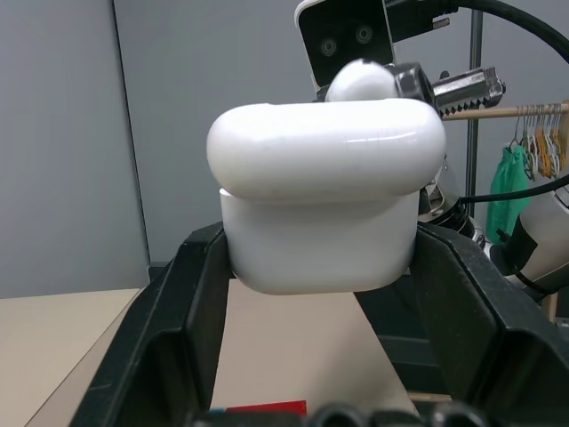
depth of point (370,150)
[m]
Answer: 0.071 metres
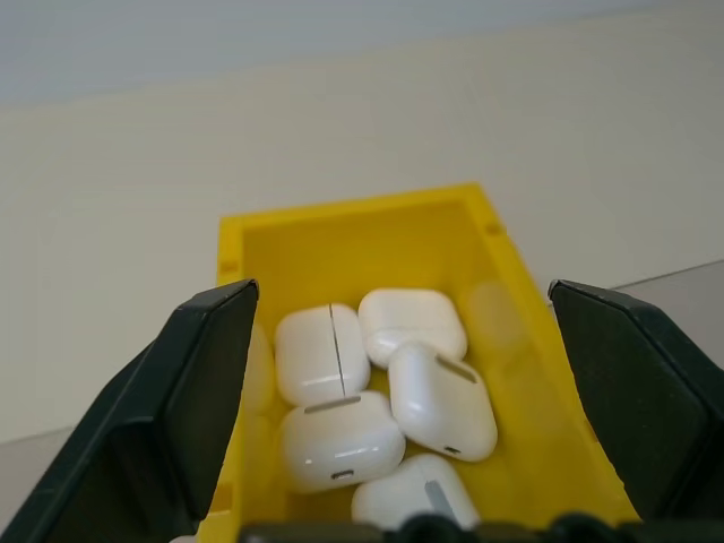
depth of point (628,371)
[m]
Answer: 0.075 metres
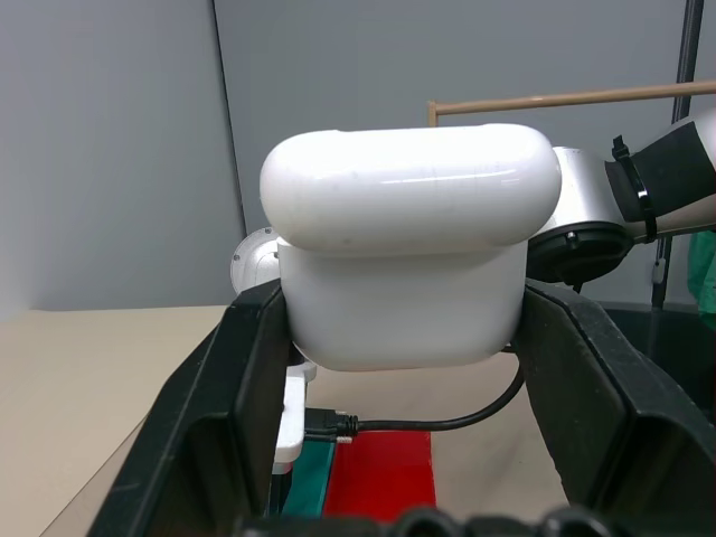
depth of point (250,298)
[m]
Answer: 0.084 metres
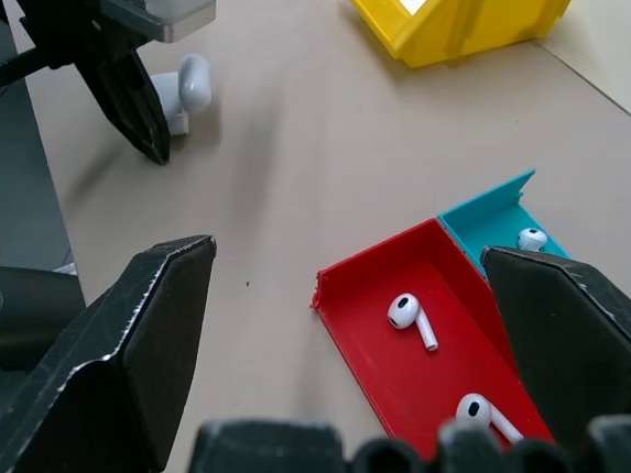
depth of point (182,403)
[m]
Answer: 0.079 metres
